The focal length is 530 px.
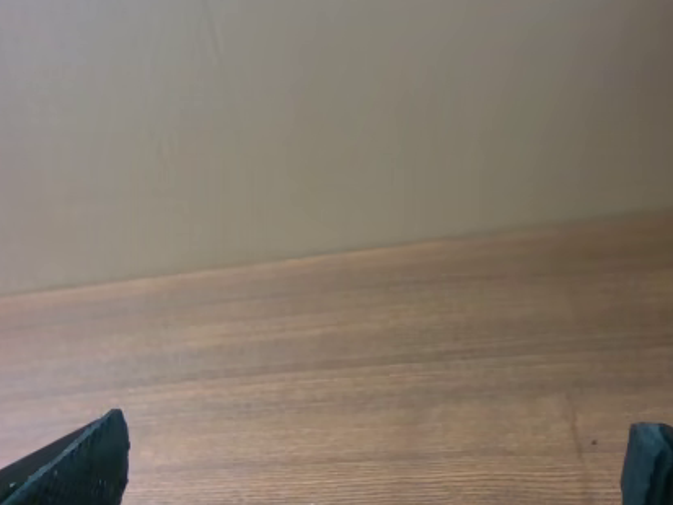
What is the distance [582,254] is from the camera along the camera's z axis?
523 mm

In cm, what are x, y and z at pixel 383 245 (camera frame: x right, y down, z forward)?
(6.0, -0.9, 64.9)

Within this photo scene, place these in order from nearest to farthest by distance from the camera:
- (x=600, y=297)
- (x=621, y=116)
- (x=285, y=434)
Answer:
(x=285, y=434) → (x=600, y=297) → (x=621, y=116)

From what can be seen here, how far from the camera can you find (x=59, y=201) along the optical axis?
0.690 metres

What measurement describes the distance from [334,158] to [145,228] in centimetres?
26.2

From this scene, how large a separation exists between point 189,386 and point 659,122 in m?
0.547

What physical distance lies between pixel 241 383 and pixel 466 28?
0.411m

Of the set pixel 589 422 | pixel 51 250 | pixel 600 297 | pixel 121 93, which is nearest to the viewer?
pixel 589 422

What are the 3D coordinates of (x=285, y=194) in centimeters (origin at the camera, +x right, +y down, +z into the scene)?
(-5.9, -6.9, 64.3)

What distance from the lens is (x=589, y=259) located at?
20.23 inches

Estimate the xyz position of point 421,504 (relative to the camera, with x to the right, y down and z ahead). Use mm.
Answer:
(50, 146, 302)

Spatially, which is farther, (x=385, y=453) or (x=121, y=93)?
(x=121, y=93)

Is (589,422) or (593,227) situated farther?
(593,227)

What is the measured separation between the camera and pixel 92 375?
0.516 metres

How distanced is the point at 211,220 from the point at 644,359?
0.501 m

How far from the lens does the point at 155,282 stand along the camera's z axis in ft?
2.279

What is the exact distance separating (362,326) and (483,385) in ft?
0.460

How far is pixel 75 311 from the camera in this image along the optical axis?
0.661 metres

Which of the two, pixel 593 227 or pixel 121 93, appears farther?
pixel 121 93

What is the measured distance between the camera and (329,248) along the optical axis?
0.665 meters

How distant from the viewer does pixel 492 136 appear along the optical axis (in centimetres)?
57.7

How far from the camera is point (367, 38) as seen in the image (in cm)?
55.3

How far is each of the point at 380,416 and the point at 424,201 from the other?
0.311 metres
